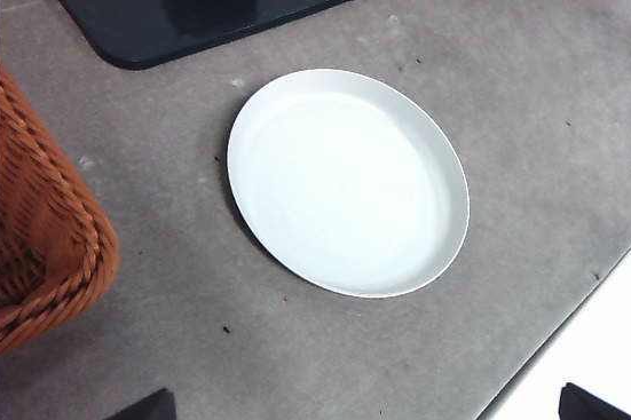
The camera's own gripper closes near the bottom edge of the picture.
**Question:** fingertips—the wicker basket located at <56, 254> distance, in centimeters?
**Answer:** Roughly 22.8 centimeters.

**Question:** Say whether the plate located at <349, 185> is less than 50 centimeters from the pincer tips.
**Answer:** Yes.

